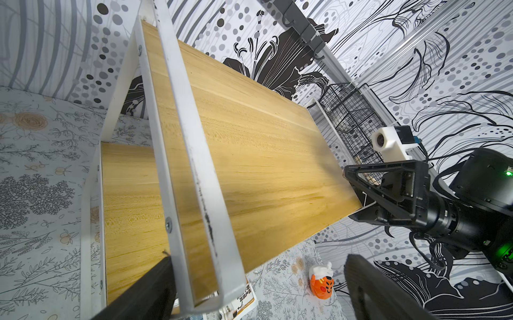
Operator: Determine the left-right offset of the white frame rail at [194, 166] from the fingertips.
(A) right by 30 mm
(B) left by 30 mm
Robot: (B) left by 30 mm
Operator: Tell me the distance from the camera to the white frame rail at [194, 166].
(A) 82 mm
(B) 244 mm
(C) 170 mm
(D) 118 mm
Robot: (A) 82 mm
